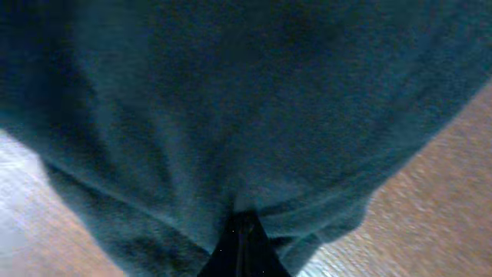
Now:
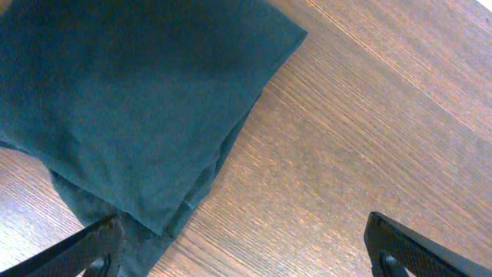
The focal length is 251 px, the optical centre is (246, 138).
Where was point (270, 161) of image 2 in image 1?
[448, 169]
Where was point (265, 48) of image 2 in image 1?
out of view
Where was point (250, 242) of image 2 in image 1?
out of view
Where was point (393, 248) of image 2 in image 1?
on the gripper
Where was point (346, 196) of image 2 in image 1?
out of view
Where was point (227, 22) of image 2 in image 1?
out of view
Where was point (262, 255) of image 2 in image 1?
out of view
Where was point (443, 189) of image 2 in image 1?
out of view
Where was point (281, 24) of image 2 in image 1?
out of view
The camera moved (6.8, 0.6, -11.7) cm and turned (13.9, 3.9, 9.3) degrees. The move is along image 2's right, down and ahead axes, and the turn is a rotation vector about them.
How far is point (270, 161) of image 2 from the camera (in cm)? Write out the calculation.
Match in image 1: (448, 169)
Lens distortion: small
With the camera's turn undone = (448, 169) rotated by (-13.9, -3.9, -9.3) degrees = (436, 198)
Parallax in x = 436 - 270 = 166 px
Pixels from centre = 436 - 246 = 190 px
Depth = (focal length * move right - pixels from centre * move ahead) / parallax = (251 * 6.8 - 190 * (-11.7)) / 166 = (1706.8 - (-2223)) / 166 = 3929.8 / 166 = 23.7 cm
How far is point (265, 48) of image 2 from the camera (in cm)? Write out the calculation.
Match in image 1: out of view, so can't triangulate
Estimated depth ≈ 23.8 cm
